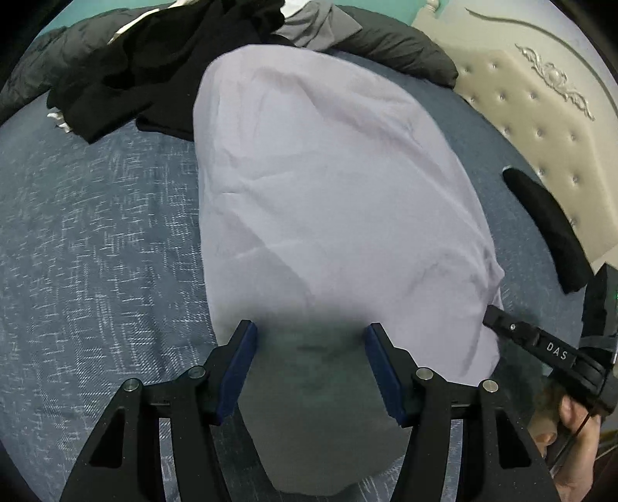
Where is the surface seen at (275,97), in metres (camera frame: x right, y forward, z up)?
(-0.028, 0.159, 0.132)

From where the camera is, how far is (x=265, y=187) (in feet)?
0.448

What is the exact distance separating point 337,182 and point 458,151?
1.330 feet

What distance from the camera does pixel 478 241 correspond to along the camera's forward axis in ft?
0.586

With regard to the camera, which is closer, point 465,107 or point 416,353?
point 416,353

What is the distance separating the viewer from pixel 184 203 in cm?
16.6

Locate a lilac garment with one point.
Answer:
[328,185]

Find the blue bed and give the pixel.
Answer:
(96, 239)

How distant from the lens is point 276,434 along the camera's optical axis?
0.105 meters

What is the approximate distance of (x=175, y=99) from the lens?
0.206 m

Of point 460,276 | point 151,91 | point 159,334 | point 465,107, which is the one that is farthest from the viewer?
point 465,107

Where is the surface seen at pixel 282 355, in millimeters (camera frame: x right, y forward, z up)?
(-15, 119, -52)

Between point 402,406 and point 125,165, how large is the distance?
27.0cm

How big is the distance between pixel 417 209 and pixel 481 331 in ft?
0.411

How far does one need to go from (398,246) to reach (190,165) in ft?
0.622

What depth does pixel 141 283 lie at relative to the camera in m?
0.129

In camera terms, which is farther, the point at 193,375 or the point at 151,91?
the point at 151,91

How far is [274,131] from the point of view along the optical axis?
150 millimetres

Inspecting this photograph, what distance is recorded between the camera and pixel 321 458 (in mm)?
99
